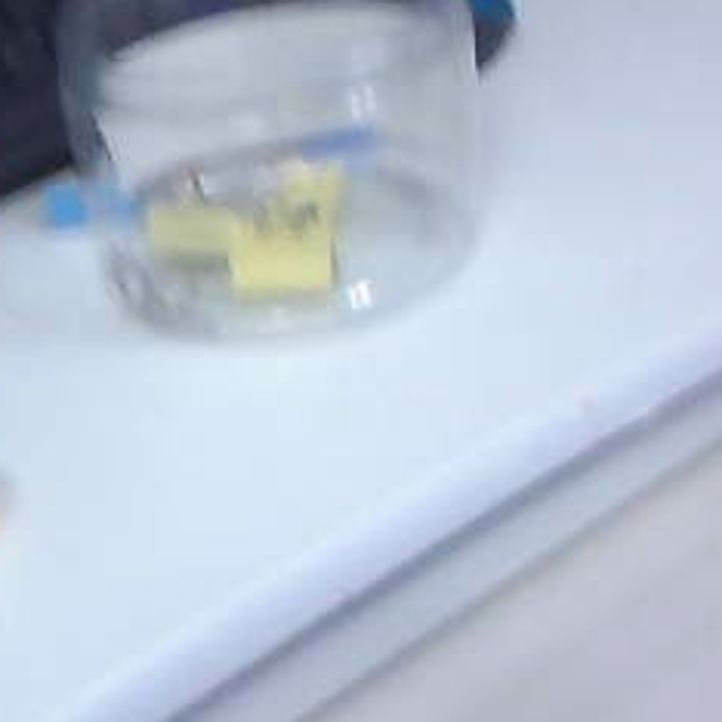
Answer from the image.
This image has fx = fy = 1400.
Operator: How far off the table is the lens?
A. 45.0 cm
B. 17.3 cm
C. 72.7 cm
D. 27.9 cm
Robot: B. 17.3 cm
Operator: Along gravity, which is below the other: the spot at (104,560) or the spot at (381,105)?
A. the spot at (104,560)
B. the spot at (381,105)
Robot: A. the spot at (104,560)
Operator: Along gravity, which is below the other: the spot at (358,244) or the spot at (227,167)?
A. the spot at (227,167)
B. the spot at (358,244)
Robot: B. the spot at (358,244)
